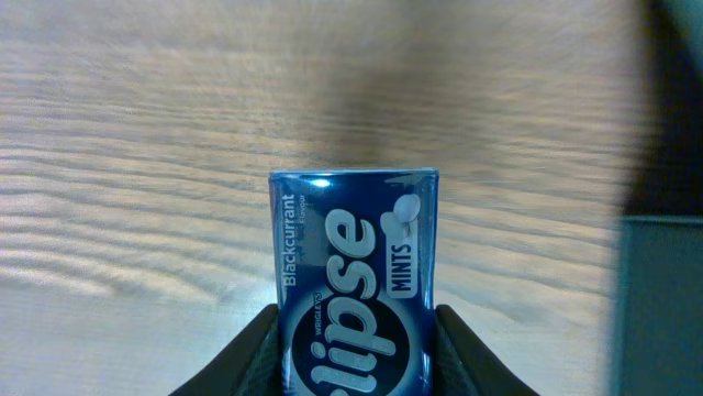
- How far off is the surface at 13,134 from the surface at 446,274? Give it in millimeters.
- 257 mm
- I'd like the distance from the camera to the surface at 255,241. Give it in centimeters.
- 19.6 cm
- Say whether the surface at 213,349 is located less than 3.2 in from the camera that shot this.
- no
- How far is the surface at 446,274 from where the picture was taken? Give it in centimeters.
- 19.2 cm
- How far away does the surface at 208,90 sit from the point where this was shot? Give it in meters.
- 0.198 m
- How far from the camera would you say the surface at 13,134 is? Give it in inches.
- 8.0 in
